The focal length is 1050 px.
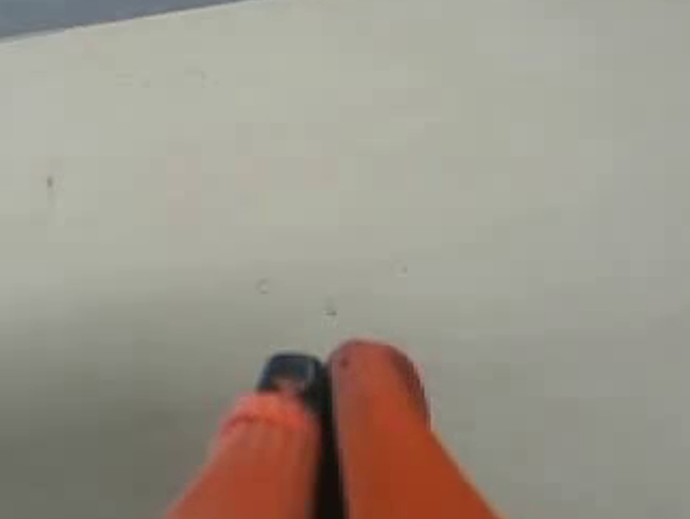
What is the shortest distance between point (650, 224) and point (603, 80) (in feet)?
0.406

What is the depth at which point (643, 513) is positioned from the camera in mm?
353

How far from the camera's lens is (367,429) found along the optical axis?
9.7 centimetres

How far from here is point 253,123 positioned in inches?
22.06

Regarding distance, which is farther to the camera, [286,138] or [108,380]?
[286,138]

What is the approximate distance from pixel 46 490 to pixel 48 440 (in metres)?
0.023

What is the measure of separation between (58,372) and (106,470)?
0.059 metres

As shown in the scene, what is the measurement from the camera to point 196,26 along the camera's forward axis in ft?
2.150

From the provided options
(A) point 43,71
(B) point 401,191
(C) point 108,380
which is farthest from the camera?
(A) point 43,71

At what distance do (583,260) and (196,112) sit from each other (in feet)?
0.770

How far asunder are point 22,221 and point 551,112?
0.270 meters

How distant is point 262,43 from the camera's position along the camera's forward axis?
0.629 metres

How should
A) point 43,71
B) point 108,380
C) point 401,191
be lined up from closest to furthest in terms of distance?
point 108,380, point 401,191, point 43,71

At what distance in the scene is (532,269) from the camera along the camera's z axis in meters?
0.450

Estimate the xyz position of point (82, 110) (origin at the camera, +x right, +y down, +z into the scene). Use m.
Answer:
(-0.148, -0.084, 0.589)

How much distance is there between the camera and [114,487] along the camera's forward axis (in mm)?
382

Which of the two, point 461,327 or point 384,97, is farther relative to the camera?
point 384,97

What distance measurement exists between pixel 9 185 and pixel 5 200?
13 mm

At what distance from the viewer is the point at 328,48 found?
2.021 feet

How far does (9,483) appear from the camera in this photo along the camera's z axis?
38.9cm

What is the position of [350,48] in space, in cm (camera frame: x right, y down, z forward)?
(0.3, -12.4, 61.3)

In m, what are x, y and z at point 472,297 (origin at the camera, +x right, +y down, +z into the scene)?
(0.052, 0.015, 0.439)

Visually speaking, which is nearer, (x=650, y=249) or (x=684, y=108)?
(x=650, y=249)
